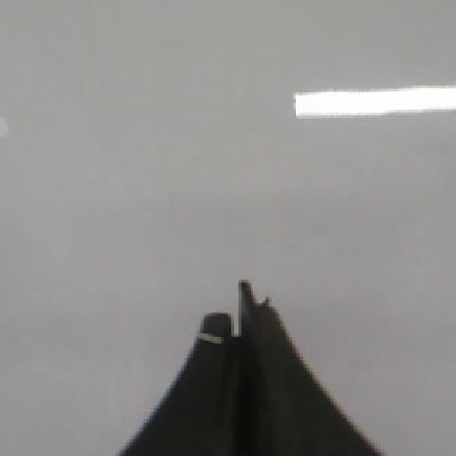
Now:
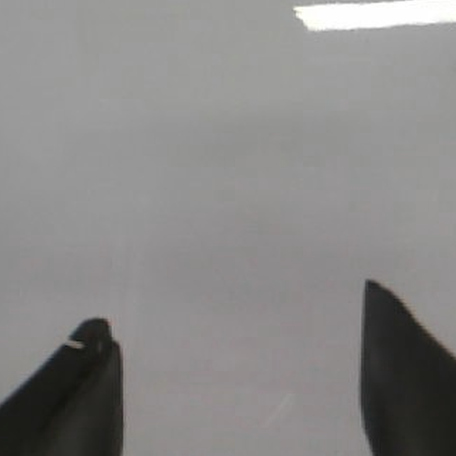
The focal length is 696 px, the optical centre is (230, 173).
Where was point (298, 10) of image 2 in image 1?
[297, 99]
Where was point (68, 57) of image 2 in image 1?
[79, 140]
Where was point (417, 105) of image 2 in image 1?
[413, 188]
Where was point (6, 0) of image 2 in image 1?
[22, 86]
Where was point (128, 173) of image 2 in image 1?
[132, 252]
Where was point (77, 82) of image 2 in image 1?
[86, 164]
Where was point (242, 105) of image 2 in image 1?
[245, 187]
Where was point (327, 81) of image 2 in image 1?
[327, 164]
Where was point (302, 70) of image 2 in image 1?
[302, 153]
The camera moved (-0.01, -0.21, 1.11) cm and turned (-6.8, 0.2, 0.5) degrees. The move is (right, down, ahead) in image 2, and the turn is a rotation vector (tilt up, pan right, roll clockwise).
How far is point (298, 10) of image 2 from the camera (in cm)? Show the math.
Match in image 1: (297, 99)
Lens distortion: small
Without the rotation = (297, 99) rotated by (6.8, -0.2, -0.5) degrees = (295, 13)
Disparity in x = 295 - 298 = -3 px, too small to triangulate
Depth ≈ 36.0 cm
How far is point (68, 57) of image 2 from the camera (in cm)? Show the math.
Match in image 1: (79, 140)
Lens distortion: small
Without the rotation = (79, 140) rotated by (6.8, -0.2, -0.5) degrees = (74, 58)
Disparity in x = 74 - 68 = 6 px, too small to triangulate
Depth ≈ 38.9 cm
